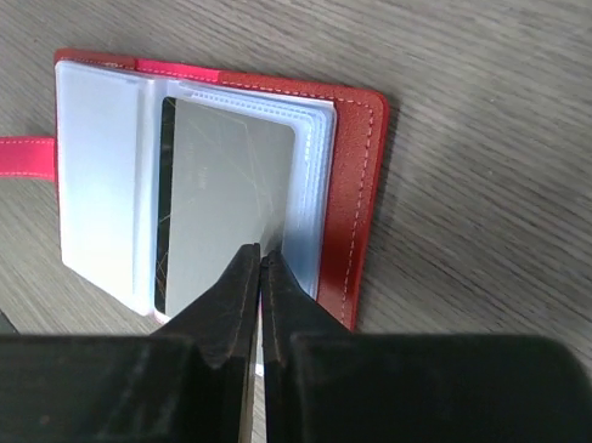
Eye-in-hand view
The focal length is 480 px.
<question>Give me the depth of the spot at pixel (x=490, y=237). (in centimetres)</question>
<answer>12.4 cm from the camera.</answer>
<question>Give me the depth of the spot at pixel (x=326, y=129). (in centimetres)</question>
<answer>13.1 cm from the camera.</answer>
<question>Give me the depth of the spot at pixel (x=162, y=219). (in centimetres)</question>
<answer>17.3 cm from the camera.</answer>
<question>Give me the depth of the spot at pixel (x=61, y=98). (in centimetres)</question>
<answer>19.4 cm from the camera.</answer>
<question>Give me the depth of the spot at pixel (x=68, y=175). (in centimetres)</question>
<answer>20.0 cm from the camera.</answer>
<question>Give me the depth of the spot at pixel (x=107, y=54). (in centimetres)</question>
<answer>18.7 cm from the camera.</answer>
